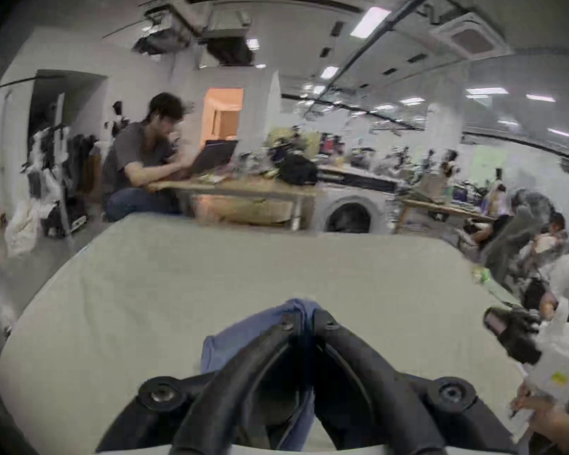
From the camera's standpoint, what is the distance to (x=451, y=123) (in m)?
4.212

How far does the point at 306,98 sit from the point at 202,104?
3.785 metres

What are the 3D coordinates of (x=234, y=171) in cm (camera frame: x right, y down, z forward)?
(-32.1, -35.5, 123.0)

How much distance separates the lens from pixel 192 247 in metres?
0.721

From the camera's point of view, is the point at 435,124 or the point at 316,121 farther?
the point at 316,121

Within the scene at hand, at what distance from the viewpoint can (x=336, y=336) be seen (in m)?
0.081

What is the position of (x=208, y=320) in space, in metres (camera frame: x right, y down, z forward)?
(-0.190, 0.228, 0.438)

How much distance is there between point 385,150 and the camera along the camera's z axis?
682.5cm

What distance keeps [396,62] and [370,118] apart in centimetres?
264.0

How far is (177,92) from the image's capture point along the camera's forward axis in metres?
4.145

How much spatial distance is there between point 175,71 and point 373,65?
6.863m

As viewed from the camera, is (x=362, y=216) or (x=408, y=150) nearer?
(x=362, y=216)

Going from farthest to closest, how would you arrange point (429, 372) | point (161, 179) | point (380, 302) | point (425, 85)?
point (425, 85) → point (161, 179) → point (380, 302) → point (429, 372)

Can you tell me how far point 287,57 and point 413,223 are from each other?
6766mm

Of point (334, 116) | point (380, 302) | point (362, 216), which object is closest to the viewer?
point (380, 302)

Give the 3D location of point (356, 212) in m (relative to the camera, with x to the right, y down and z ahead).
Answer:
(0.510, -0.107, 1.348)

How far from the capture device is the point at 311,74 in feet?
19.240

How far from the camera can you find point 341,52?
518.1 cm

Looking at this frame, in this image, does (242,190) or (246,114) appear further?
(246,114)

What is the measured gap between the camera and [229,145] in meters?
1.283

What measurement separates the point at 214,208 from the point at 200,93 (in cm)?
528.7

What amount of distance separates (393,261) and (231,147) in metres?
1.233

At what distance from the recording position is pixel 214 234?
0.848 metres
